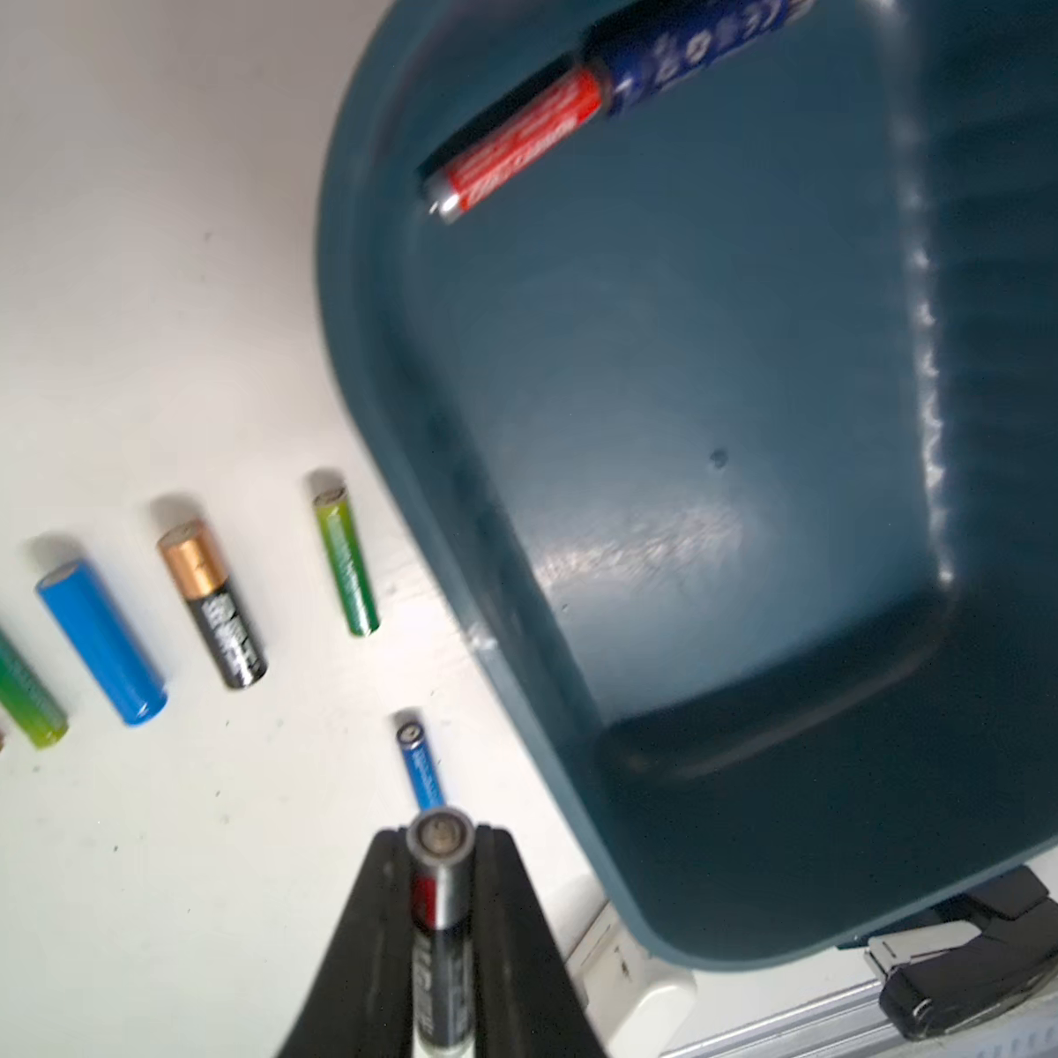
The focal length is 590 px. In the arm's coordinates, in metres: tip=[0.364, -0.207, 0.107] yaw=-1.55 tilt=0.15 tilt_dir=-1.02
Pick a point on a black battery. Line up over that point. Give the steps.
Black battery: at (443, 902)
Where the gripper would land: (454, 857)
Offset right in the picture ~ -0.003 m
Offset up in the picture ~ 0.007 m, after correcting for the viewing angle (in raw pixels, the point is below the landing spot)
Picture right, in the arm's axes = (cos(yaw), sin(yaw)) = (cos(-1.55), sin(-1.55)) = (0.021, -1.000)
Picture up, in the arm's axes = (-sin(yaw), cos(yaw)) = (1.000, 0.021)
Move = offset right * picture right + offset up * picture up = -0.003 * (0.021, -1.000) + 0.007 * (1.000, 0.021) = (0.007, 0.003) m
Target = tip + move = (0.364, -0.207) + (0.007, 0.003) = (0.371, -0.204) m
Length of the move = sqrt(0.007**2 + 0.003**2) = 0.008 m
Lined up before moving (within 0.02 m)? 0.008 < 0.02, so yes
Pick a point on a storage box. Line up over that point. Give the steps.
Storage box: at (924, 301)
Where the gripper would land: (454, 857)
Offset right in the picture ~ 0.149 m
Offset up in the picture ~ 0.072 m
Picture right, in the arm's axes = (cos(yaw), sin(yaw)) = (cos(-1.55), sin(-1.55)) = (0.021, -1.000)
Picture up, in the arm's axes = (-sin(yaw), cos(yaw)) = (1.000, 0.021)
Move = offset right * picture right + offset up * picture up = 0.149 * (0.021, -1.000) + 0.072 * (1.000, 0.021) = (0.075, -0.147) m
Target = tip + move = (0.364, -0.207) + (0.075, -0.147) = (0.439, -0.354) m
Length of the move = sqrt(0.075**2 + (-0.147)**2) = 0.165 m
Lined up before moving (within 0.02 m)? 0.165 >= 0.02, so no
